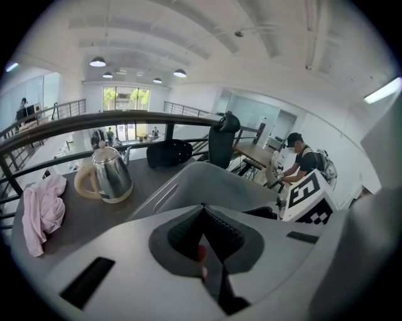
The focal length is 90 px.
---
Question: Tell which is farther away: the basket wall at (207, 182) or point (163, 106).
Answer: point (163, 106)

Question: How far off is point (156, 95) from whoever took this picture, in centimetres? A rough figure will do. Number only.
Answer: 514

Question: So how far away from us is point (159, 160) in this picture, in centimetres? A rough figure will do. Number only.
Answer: 54

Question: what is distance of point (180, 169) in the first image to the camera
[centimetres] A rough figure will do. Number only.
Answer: 56

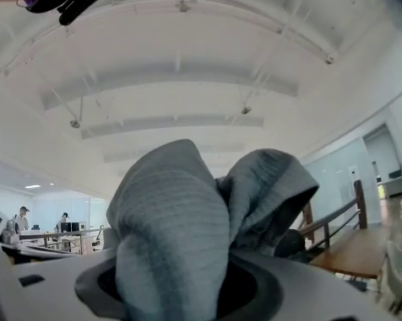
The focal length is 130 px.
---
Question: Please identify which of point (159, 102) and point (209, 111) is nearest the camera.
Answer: point (159, 102)

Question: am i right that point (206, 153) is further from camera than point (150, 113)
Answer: Yes.

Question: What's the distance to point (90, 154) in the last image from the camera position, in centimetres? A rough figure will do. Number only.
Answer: 320

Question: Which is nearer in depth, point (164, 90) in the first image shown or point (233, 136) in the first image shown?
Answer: point (233, 136) in the first image shown

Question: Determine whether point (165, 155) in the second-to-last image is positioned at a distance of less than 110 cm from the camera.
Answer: Yes.

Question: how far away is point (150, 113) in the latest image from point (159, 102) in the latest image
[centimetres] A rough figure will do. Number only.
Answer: 40

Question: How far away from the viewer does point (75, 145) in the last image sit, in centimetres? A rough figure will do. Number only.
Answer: 258

